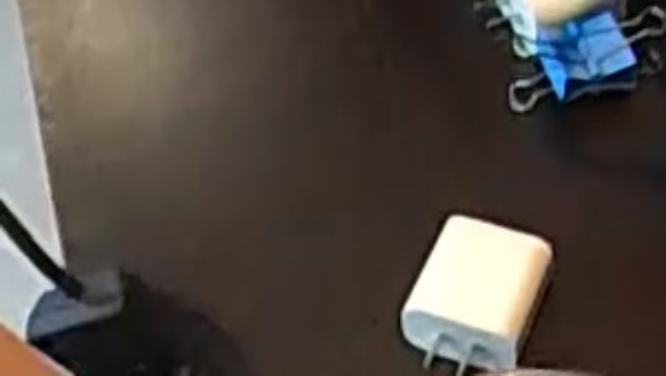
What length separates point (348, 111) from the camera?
658mm

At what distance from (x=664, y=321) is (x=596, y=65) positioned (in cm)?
12.3

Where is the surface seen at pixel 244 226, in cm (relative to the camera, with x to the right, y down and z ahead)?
(-4.2, 1.9, 66.5)

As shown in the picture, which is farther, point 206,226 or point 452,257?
point 206,226

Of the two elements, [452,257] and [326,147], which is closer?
[452,257]

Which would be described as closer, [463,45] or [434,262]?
[434,262]

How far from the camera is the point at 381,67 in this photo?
0.66 metres

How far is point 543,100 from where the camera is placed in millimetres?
582

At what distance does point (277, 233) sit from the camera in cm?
65.8

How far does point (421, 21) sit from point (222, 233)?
0.460ft

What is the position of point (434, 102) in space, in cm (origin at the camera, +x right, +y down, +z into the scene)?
(4.8, -4.0, 64.0)

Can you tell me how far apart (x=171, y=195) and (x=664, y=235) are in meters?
0.26

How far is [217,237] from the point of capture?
26.31 inches

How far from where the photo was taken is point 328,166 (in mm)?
655

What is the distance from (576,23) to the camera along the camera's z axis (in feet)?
1.89

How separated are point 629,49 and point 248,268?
21.1 centimetres

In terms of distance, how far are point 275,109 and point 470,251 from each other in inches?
7.28

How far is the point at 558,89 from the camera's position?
568mm

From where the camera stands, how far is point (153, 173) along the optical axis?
680mm

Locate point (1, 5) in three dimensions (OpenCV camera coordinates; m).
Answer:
(-0.461, -0.255, 1.965)

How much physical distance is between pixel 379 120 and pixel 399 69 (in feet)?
0.09
